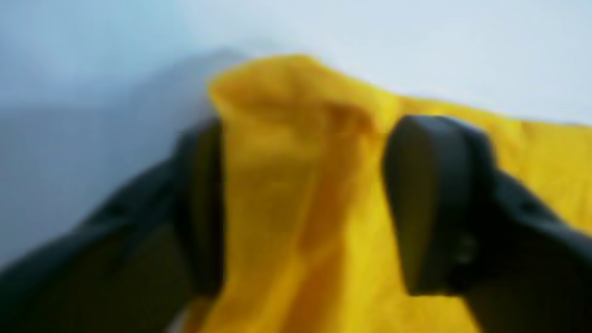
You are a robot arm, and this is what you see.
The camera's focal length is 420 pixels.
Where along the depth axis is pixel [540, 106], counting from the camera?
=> 5.6 in
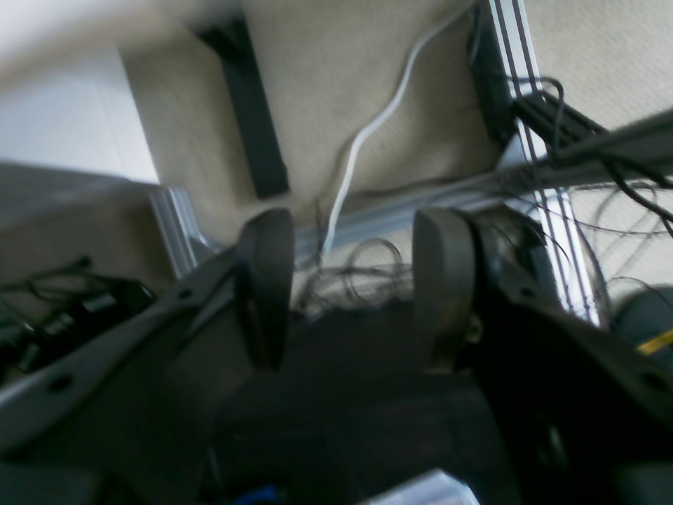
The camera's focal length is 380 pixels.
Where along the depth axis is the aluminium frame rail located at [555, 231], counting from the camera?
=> 30.1 in
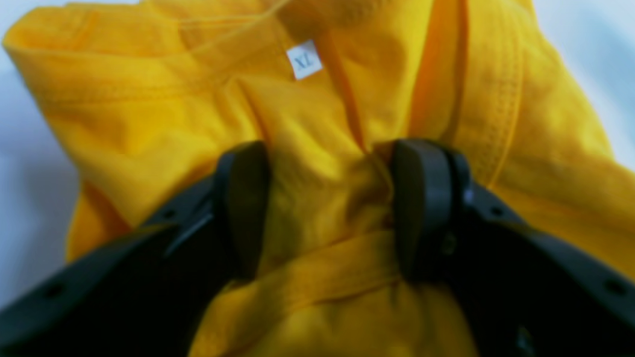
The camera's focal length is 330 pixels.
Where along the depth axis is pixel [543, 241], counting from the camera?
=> 2.4 in
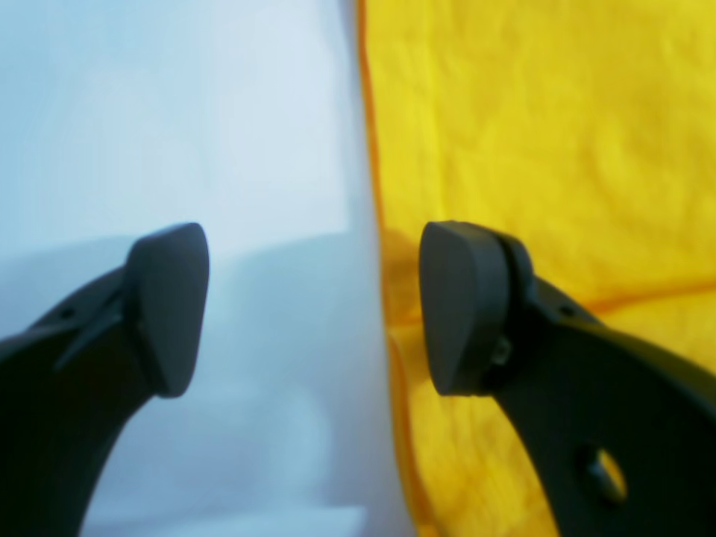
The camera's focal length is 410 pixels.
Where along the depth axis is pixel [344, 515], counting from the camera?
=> 5.3 in
